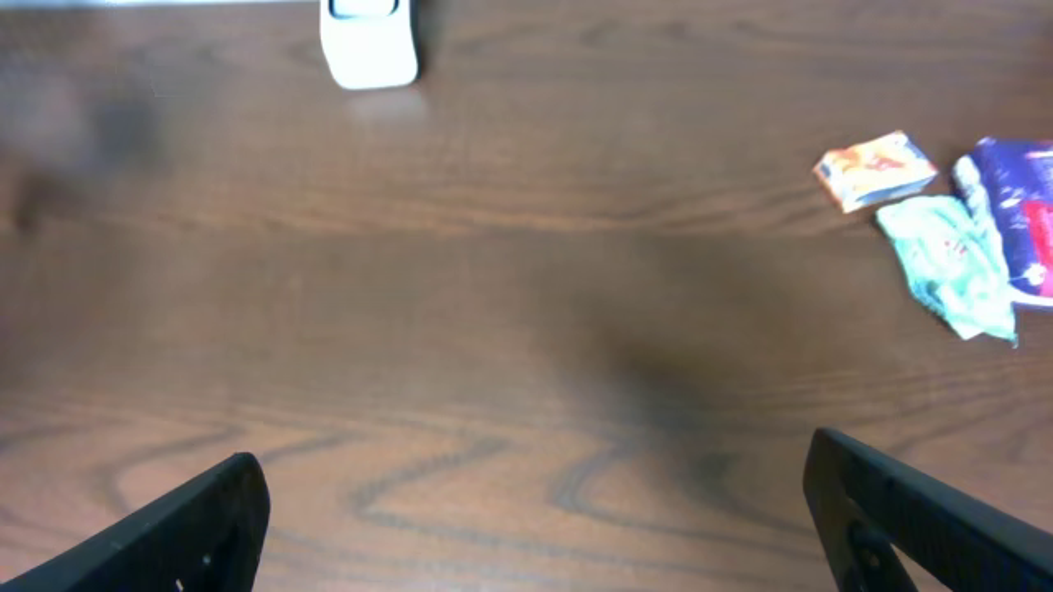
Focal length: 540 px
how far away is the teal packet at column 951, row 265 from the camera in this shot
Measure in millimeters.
That's 381 mm.
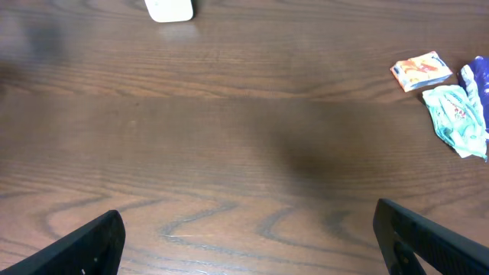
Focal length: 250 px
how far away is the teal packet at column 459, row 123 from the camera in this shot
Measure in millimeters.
That's 356 mm.
